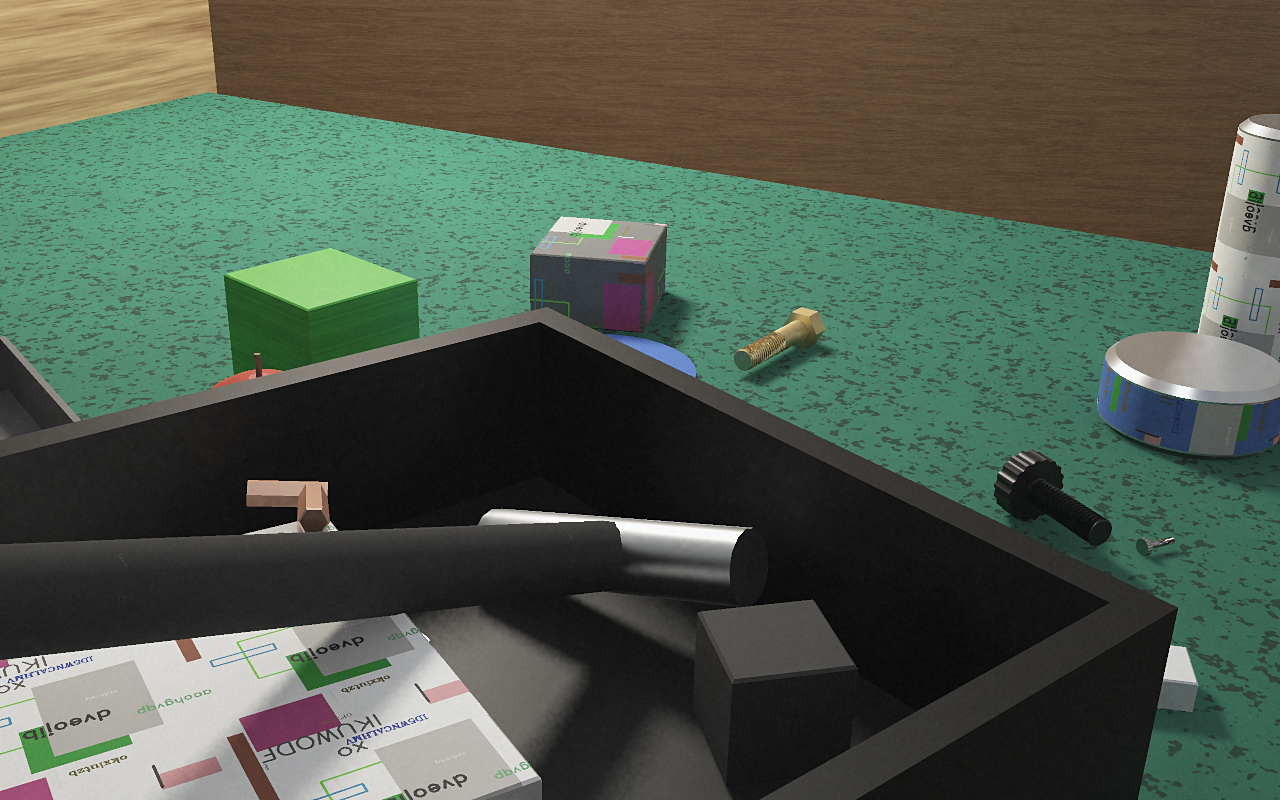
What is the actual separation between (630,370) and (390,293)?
182 mm

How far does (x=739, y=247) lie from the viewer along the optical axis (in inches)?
36.64

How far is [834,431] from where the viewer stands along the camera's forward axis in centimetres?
66.5

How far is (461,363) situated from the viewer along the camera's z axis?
56.0 cm

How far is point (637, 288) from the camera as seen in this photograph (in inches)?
30.26

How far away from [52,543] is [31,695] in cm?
7.2

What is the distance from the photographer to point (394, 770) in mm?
336

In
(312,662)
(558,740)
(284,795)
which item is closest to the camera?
(284,795)

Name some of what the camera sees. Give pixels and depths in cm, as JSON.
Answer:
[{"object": "can", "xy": [1191, 395], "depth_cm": 63.3}, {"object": "box", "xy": [316, 310], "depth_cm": 64.0}]

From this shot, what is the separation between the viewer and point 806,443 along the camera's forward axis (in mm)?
476

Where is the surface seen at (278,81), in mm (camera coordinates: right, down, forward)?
(-768, -677, 2941)

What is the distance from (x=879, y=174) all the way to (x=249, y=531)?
2611 millimetres

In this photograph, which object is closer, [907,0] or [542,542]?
[542,542]

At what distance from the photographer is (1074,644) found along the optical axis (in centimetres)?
36.7

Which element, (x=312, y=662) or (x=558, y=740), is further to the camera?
(x=558, y=740)

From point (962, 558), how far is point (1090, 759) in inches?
2.82

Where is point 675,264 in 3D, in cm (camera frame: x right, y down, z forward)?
(2.3, -8.7, 89.4)

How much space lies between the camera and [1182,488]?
24.33 inches
